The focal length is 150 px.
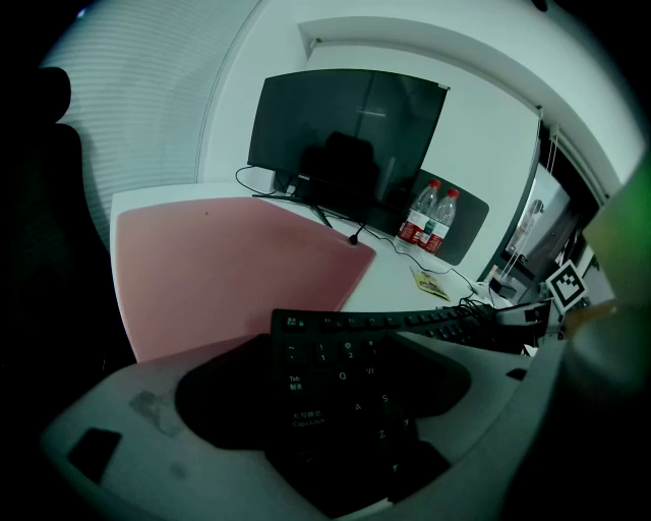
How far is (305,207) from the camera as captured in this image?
528 millimetres

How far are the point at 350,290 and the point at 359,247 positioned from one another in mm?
161

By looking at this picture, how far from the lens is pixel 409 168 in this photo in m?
0.304

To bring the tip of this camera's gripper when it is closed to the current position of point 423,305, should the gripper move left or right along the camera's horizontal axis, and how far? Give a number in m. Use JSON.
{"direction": "right", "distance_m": 0.142}

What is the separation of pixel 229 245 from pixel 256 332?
0.140 meters

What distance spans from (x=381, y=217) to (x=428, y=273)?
0.234 m

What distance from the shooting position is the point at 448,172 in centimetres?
36.4

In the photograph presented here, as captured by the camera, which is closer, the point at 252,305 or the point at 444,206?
the point at 252,305

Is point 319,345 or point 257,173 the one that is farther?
point 257,173

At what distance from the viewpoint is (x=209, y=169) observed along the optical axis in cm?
50.2

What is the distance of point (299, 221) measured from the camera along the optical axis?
0.366 metres

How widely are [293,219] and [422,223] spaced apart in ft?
1.126

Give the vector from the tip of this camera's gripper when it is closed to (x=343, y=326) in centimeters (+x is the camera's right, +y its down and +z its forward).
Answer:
(0.4, -0.2, 0.2)

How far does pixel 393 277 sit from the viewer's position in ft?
0.864

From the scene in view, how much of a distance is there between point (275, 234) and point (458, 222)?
0.522 meters

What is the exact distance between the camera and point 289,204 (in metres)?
0.504

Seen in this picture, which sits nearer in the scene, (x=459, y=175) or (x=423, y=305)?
(x=423, y=305)

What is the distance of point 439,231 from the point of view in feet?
1.183

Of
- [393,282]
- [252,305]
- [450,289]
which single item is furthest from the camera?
[450,289]

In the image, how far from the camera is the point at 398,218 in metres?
0.456

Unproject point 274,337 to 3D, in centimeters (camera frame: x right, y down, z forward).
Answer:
(-3.8, 5.5, 9.8)

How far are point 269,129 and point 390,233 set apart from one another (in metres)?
0.555

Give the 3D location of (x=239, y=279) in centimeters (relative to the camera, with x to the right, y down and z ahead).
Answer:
(-9.3, 2.1, 14.7)

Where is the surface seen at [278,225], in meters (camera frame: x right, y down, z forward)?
(-0.103, -0.072, 0.305)

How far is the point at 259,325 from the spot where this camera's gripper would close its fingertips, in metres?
0.063

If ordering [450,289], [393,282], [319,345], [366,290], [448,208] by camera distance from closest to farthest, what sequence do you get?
[319,345] < [366,290] < [393,282] < [450,289] < [448,208]

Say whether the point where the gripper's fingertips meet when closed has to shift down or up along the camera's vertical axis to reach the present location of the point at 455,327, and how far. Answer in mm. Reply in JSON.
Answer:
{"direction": "down", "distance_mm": 22}
